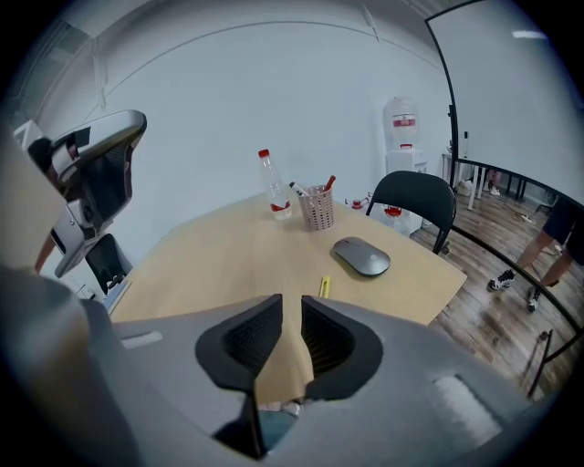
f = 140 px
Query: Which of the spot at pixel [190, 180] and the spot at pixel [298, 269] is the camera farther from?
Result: the spot at pixel [190, 180]
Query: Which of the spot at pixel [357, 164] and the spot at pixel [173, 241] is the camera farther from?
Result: the spot at pixel [357, 164]
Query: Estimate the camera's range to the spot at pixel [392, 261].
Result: 199mm
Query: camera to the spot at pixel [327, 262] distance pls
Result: 243mm
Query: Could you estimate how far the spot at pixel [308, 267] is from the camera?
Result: 243mm
